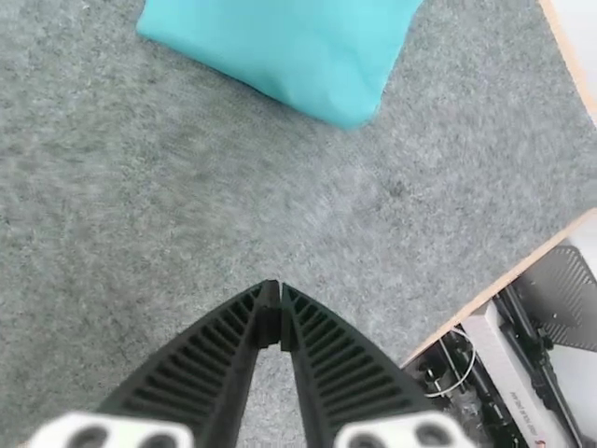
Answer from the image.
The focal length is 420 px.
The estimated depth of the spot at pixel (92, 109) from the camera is 23.8 centimeters.
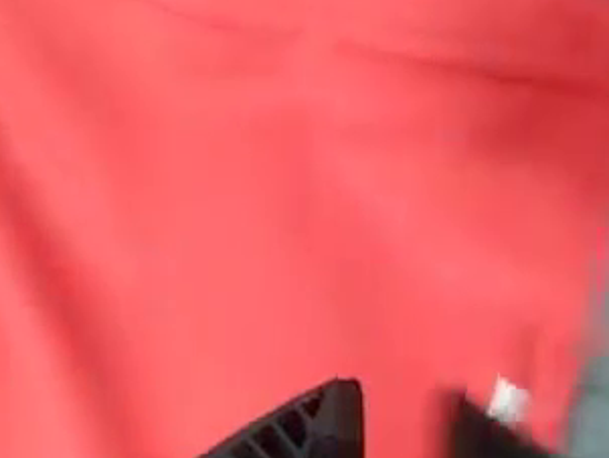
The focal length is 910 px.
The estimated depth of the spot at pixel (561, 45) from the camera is 18.2 centimeters.
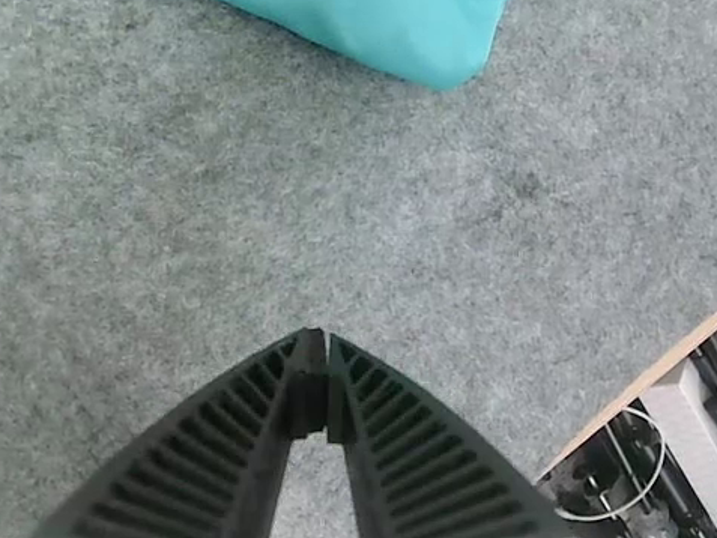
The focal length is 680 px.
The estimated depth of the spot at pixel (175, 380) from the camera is 25.2 centimeters.
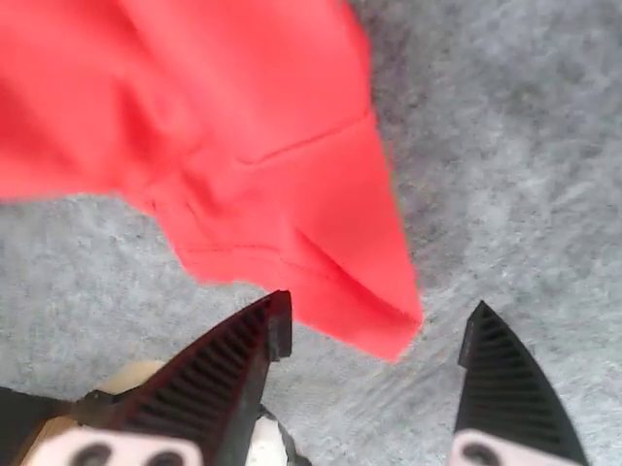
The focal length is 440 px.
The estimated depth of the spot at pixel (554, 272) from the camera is 17.1 centimeters.
